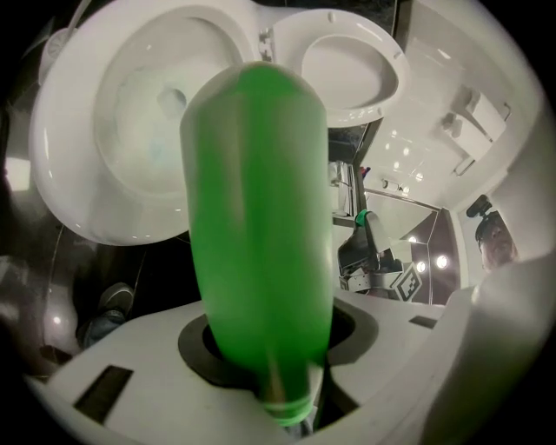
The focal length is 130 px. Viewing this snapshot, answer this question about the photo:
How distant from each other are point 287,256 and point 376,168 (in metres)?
1.027

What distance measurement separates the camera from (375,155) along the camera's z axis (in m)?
0.657

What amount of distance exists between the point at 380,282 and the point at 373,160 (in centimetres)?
84.6

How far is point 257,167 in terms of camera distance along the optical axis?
0.144 feet

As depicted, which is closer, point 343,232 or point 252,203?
point 252,203

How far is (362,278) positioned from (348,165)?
0.575 meters

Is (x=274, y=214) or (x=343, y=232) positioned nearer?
(x=274, y=214)

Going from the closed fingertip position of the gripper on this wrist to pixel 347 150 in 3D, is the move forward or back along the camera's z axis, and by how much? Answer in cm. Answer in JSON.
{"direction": "forward", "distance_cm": 51.9}

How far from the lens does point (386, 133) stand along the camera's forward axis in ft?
1.688

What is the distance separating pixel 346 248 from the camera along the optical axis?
0.253 meters

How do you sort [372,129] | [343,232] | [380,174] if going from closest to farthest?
[343,232], [372,129], [380,174]

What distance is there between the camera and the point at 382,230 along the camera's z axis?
191 millimetres

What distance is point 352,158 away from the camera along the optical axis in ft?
1.961

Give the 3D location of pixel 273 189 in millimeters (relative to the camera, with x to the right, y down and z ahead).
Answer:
(-1, -10, 45)

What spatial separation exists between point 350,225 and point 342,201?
0.102 meters

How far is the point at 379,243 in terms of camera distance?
186 mm

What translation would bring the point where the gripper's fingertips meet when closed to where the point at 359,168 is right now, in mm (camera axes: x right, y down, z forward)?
(406, -297, 455)

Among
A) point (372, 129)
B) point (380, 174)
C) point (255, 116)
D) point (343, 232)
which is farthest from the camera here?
point (380, 174)

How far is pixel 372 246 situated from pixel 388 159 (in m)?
0.831

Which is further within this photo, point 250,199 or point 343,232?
point 343,232

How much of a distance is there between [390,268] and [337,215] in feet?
1.046

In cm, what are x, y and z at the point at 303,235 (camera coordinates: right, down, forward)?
(1.0, 0.7, 4.8)

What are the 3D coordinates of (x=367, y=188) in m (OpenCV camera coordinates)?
(0.731, -0.232, 0.915)

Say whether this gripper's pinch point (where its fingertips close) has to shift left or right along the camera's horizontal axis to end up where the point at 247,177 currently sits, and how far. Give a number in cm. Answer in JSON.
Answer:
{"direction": "left", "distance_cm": 1.8}

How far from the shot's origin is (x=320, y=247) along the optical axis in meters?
0.051

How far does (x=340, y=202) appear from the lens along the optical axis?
0.476 meters

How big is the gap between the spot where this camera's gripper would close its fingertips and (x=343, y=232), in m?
0.410
